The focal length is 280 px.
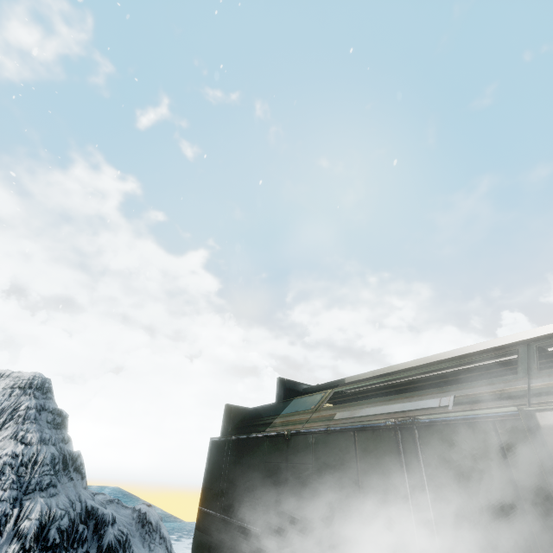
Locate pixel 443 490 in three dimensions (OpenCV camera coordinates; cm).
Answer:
(169, 216, 279)

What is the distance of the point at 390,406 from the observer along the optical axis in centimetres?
412

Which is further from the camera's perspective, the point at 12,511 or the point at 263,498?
the point at 12,511

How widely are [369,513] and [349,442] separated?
2.53 feet

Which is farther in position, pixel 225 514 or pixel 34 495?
pixel 34 495

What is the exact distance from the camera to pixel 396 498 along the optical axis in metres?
3.13

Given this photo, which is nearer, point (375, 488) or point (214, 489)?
point (375, 488)

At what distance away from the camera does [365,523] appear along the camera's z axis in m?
3.32

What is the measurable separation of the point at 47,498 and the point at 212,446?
4753 millimetres

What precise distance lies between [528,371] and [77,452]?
12.6 metres

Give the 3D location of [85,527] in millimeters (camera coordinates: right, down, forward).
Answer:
(-5148, 6752, 7438)

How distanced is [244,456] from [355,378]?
3.83m

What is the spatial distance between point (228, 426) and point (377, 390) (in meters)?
4.45

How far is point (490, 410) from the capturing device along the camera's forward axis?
2713 millimetres

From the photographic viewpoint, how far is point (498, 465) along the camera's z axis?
2.52 m

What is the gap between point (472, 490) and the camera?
2.61 meters

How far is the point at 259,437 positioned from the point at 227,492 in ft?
4.94

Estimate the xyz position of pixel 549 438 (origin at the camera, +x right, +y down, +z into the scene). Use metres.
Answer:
(2.46, 1.46, 2.49)

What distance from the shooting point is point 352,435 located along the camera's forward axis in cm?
391

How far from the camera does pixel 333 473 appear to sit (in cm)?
392

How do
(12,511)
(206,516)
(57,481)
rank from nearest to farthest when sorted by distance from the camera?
(206,516), (12,511), (57,481)

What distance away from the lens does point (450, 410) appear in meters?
3.30

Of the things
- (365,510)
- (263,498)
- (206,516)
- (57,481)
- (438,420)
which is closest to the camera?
(438,420)
